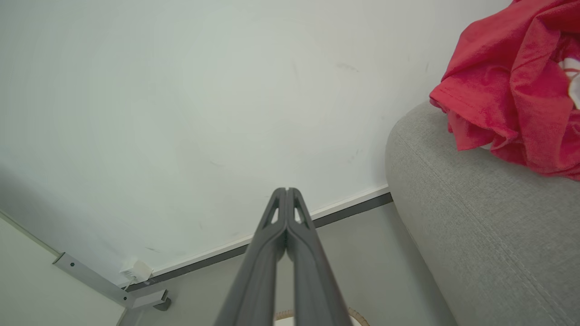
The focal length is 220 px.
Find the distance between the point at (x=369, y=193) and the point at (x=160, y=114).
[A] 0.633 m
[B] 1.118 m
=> A
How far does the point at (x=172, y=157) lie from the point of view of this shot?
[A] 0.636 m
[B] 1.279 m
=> A
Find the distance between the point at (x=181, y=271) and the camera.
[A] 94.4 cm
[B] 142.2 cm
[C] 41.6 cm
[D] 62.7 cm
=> A
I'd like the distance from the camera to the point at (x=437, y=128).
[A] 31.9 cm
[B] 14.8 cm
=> A
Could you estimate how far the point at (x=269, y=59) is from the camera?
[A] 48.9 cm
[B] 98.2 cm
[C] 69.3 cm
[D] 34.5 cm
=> A
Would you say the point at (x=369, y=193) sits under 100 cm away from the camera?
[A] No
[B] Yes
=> B
